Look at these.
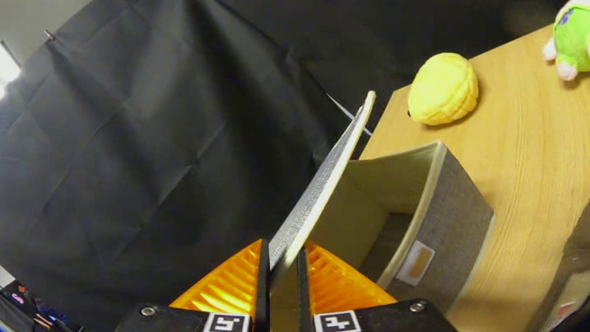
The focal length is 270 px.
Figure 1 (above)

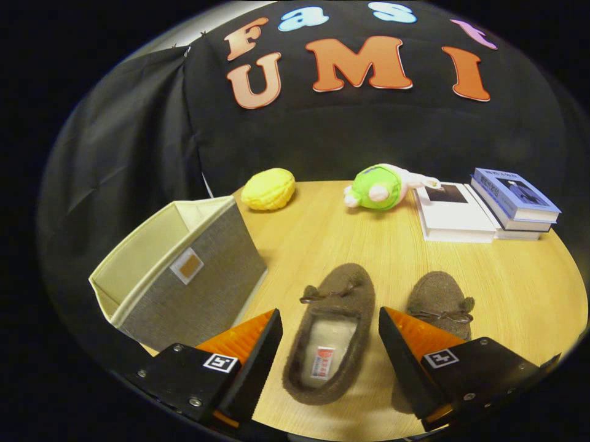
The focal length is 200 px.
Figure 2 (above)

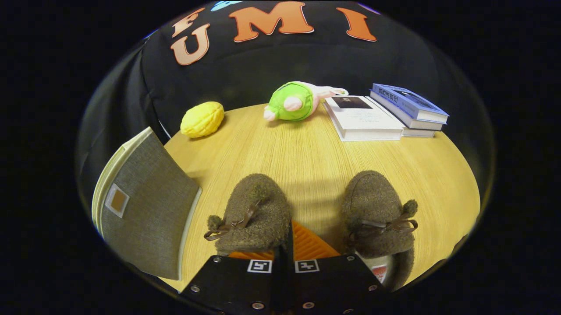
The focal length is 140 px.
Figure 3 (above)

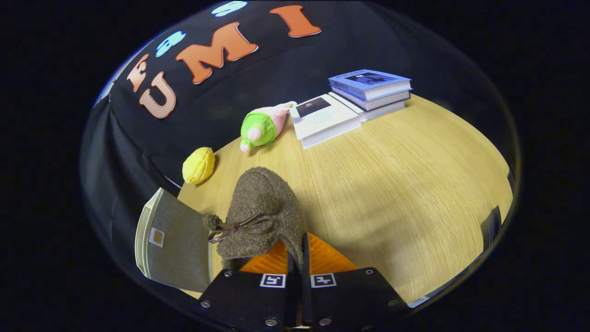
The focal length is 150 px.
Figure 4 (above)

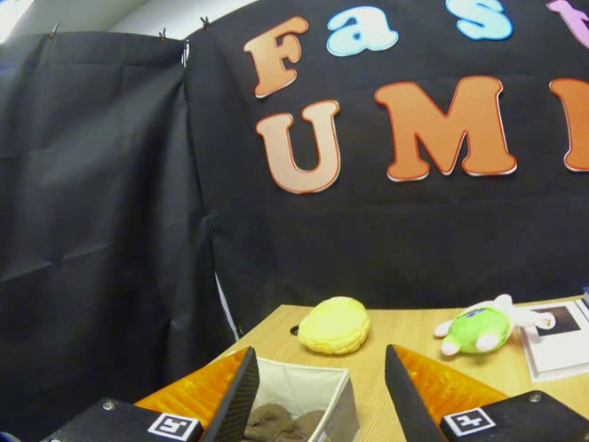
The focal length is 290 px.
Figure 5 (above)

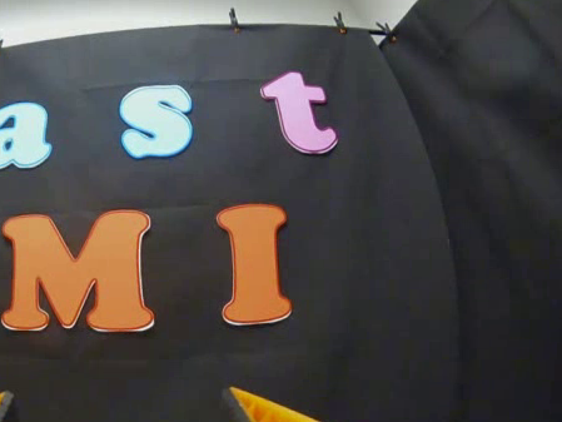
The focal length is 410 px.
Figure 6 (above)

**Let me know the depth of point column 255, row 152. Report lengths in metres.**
about 1.047 metres

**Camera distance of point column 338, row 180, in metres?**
about 1.060 metres

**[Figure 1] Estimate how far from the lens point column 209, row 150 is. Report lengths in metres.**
about 0.907 metres

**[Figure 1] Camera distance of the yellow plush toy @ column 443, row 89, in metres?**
about 0.424 metres

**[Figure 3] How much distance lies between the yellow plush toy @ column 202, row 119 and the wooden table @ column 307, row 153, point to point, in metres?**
about 0.344 metres

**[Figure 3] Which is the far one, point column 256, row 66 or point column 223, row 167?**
point column 256, row 66

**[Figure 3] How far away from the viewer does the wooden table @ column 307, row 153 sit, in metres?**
about 0.294 metres

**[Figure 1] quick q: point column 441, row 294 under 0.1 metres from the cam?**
no

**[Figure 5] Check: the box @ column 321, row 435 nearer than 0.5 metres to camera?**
yes

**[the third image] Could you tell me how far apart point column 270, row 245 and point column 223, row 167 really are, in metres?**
about 0.260 metres

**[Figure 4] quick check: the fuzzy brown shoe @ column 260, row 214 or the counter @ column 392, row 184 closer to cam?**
the fuzzy brown shoe

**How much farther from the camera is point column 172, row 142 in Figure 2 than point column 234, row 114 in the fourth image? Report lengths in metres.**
0.176 metres

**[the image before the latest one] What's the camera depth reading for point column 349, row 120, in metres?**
about 0.833 metres

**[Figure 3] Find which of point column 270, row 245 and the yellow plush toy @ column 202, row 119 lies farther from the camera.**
the yellow plush toy @ column 202, row 119

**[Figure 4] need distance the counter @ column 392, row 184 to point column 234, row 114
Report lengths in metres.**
about 0.754 metres

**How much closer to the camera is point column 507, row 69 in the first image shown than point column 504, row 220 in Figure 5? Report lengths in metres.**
0.243 metres

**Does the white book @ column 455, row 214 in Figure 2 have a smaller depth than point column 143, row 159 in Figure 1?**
yes

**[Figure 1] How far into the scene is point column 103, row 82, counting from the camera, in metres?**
about 0.779 metres

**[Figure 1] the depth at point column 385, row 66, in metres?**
about 0.863 metres

